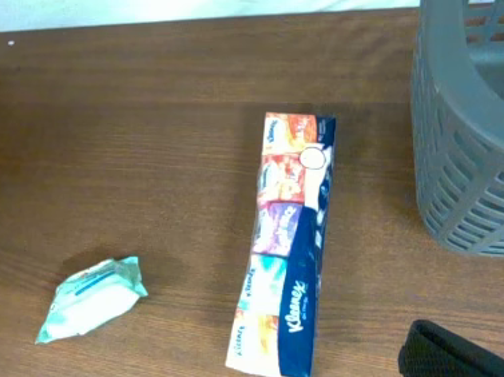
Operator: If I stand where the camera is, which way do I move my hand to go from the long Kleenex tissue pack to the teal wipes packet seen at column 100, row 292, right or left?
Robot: Left
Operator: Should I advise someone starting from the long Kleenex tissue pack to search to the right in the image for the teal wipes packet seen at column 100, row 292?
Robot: No
